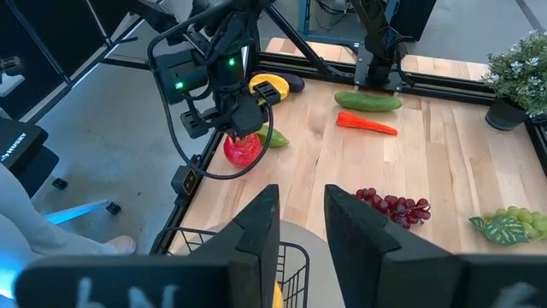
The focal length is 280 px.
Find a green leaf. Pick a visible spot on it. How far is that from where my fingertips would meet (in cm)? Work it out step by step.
Where the fingertips would meet: pixel (298, 199), depth ≈ 10.9 cm
Green leaf: pixel (504, 230), depth ≈ 47.0 cm
Ahead = object depth - fingertip depth = 47.0 - 10.9 = 36.1 cm
Right of the fingertips ≈ 39.3 cm
Down from the fingertips ≈ 11.7 cm
Total distance = √(ahead² + right² + down²) = √(36.1² + 39.3² + 11.7²) = 54.6 cm
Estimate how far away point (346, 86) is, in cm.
78.2
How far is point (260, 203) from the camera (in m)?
0.086
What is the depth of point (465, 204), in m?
0.554
